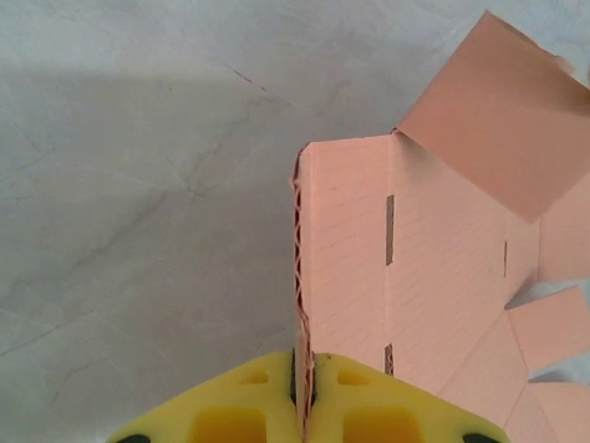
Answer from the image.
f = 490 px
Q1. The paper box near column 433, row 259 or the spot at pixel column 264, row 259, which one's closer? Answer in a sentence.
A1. The paper box near column 433, row 259 is in front.

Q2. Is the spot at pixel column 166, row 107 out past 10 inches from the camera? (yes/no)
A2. No.

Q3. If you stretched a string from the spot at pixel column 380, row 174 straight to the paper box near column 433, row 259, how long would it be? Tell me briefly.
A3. approx 2.1 inches

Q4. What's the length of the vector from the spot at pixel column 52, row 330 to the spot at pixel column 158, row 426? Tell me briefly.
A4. Looks like 4.2 inches.

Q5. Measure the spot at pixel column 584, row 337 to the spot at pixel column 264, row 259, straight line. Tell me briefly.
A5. About 7.5 inches apart.

